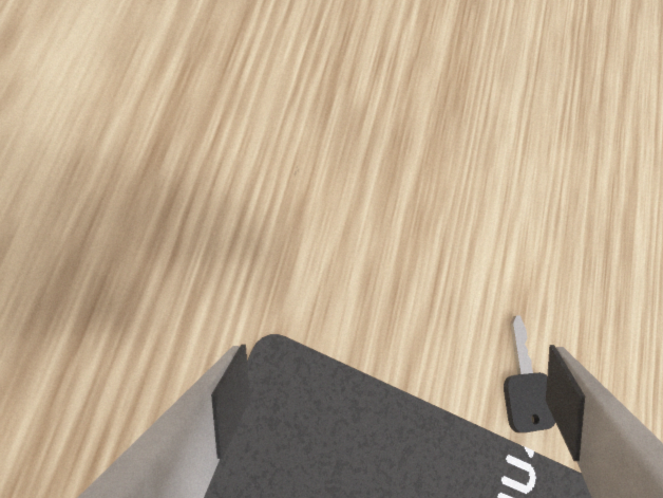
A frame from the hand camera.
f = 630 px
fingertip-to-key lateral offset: Right 51 millimetres.
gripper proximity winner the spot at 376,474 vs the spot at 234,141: The spot at 376,474.
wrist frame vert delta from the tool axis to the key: Down 44 millimetres.
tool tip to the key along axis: 77 millimetres.
